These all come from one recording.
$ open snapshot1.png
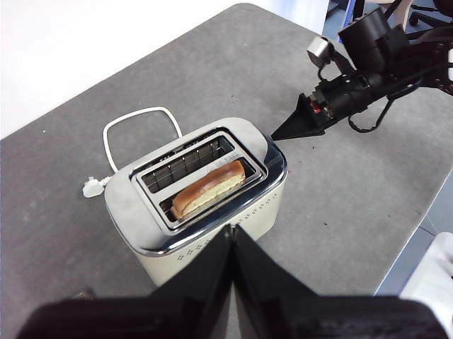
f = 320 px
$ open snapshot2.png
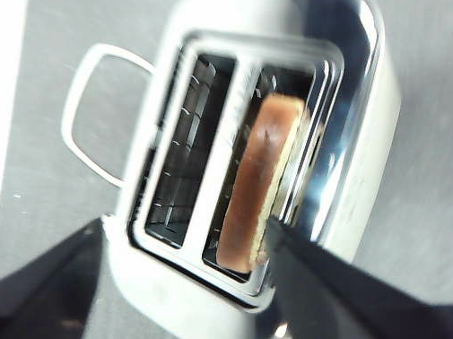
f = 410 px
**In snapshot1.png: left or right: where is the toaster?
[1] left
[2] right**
1

